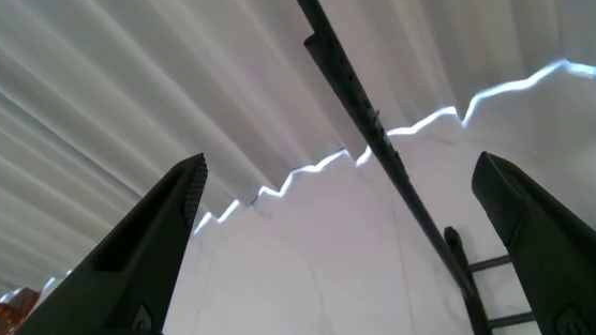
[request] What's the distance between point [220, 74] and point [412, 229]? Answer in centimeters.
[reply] 81.4
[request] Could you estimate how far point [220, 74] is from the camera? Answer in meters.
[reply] 1.213
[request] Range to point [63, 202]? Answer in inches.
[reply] 61.8
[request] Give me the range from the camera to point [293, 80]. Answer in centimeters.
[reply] 119.9
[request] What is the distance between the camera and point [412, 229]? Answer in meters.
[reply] 1.012
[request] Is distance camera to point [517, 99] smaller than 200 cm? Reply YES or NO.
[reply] YES
